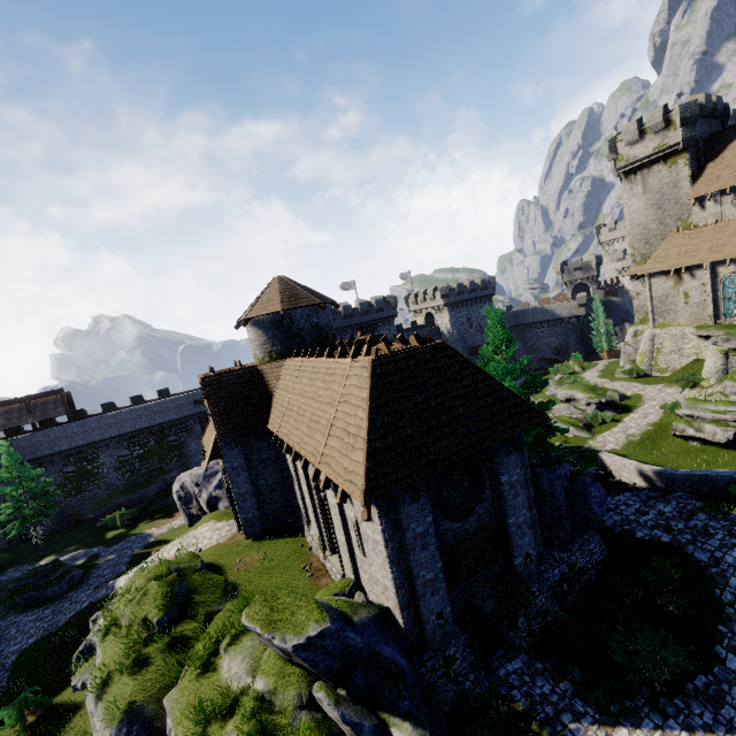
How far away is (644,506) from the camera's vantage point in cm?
1597

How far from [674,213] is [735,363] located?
16755mm

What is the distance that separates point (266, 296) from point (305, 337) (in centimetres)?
359

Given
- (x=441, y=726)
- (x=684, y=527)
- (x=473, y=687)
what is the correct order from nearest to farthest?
1. (x=441, y=726)
2. (x=473, y=687)
3. (x=684, y=527)

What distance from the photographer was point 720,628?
37.4 ft

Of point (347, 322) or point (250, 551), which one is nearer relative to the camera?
point (250, 551)

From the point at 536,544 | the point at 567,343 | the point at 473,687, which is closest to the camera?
the point at 473,687

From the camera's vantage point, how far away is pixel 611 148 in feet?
127

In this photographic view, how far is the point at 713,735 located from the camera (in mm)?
9578

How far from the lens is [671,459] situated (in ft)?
74.8

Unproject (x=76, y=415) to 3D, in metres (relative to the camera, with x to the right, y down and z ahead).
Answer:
(-33.49, 5.48, 42.28)

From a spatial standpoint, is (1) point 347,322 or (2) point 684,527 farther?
(1) point 347,322

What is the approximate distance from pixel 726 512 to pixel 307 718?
16738mm

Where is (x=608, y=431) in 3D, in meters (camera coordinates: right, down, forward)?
(18.22, 4.83, 27.83)

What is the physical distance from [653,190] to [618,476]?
112ft

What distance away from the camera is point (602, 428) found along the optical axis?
28.6 m

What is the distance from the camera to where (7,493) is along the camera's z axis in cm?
3219

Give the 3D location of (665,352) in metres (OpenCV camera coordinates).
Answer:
(29.51, -1.54, 36.53)

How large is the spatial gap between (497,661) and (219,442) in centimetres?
1520

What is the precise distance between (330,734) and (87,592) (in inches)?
921

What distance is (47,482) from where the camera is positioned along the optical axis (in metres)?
33.3

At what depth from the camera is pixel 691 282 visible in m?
34.1

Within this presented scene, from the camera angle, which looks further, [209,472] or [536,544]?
[209,472]
